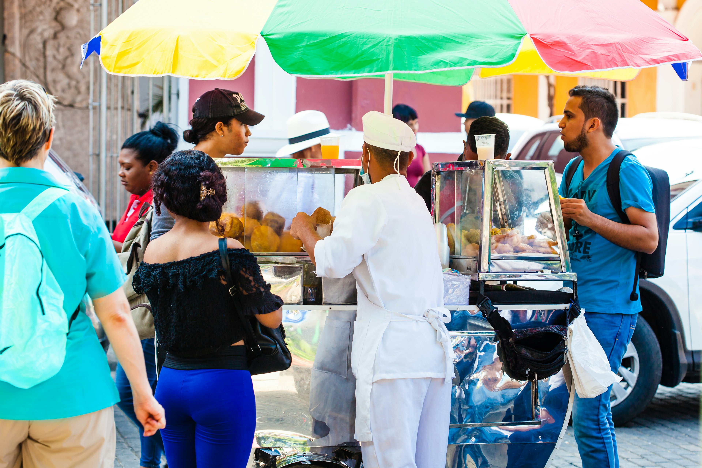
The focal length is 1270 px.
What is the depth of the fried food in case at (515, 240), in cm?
618.7
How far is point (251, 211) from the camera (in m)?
6.18
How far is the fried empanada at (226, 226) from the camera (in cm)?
613.3
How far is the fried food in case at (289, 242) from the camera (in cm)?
617.2
